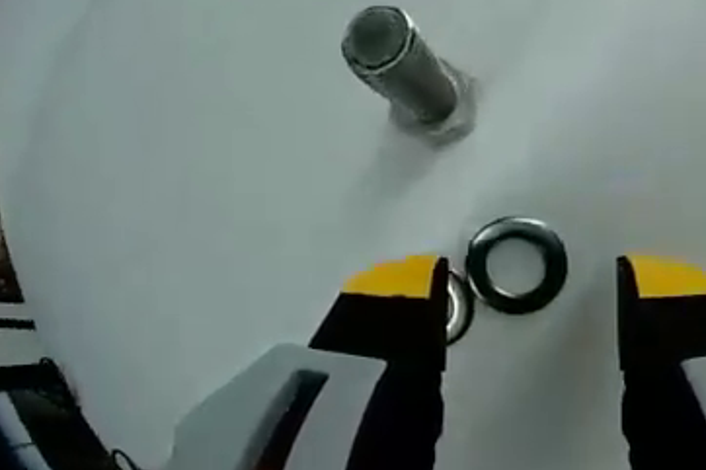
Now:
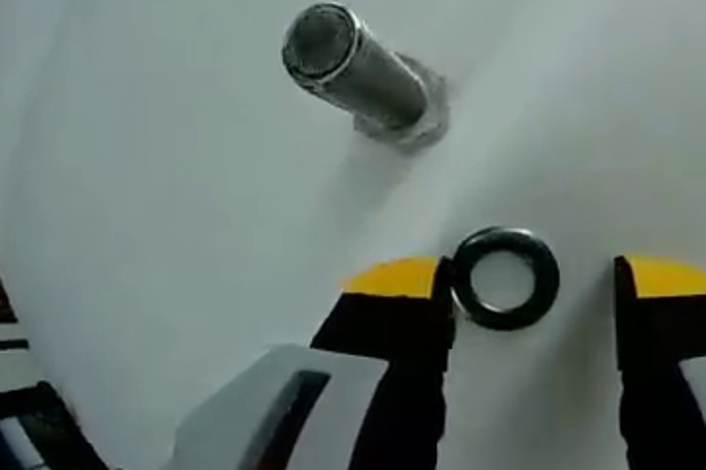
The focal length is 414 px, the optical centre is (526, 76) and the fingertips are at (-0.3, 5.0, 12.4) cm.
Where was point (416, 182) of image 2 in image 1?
[440, 175]
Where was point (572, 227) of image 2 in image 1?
[583, 221]
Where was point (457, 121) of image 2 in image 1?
[483, 120]
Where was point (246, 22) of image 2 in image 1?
[274, 19]
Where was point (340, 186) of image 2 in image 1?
[368, 176]
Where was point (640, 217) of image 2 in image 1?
[649, 218]
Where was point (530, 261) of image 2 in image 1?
[541, 250]
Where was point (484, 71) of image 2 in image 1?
[508, 75]
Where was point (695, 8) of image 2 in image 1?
[703, 26]
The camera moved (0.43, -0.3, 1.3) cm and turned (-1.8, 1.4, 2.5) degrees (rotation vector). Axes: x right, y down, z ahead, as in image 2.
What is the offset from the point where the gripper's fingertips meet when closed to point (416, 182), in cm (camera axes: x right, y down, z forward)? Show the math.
Match in image 1: (440, 175)
Lens distortion: too large to triangulate
Depth ~ 13.4 cm
Right of the camera ~ -3.7 cm
Down from the camera ~ 3.6 cm
Offset = (right, down, depth) - fingertips = (-3.7, 3.6, 13.4) - (-0.3, 5.0, 12.4) = (-3.4, -1.4, 1.0) cm
If I closed now, would that point be between the fingertips? maybe
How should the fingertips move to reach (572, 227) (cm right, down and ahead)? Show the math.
Match in image 1: (583, 221)
Lens distortion: small
Corrected for the turn = (583, 221) rotated by (1.8, -1.4, -2.5) degrees = (578, 204)
Parallax in y = 204 - 227 = -23 px
Pixels from centre = 204 - 76 = 128 px
Depth = (focal length * move down - pixels from centre * move ahead) / parallax = (414 * (-0.3) - 128 * 1.3) / (-23) = (-124.2 - 166.4) / (-23) = -290.6 / (-23) = 12.6 cm
Right of the camera ~ 1.5 cm
Down from the camera ~ 4.8 cm
Offset = (right, down, depth) - fingertips = (1.5, 4.8, 12.6) - (-0.3, 5.0, 12.4) = (1.8, -0.2, 0.2) cm
If I closed now, would that point be between the fingertips? yes
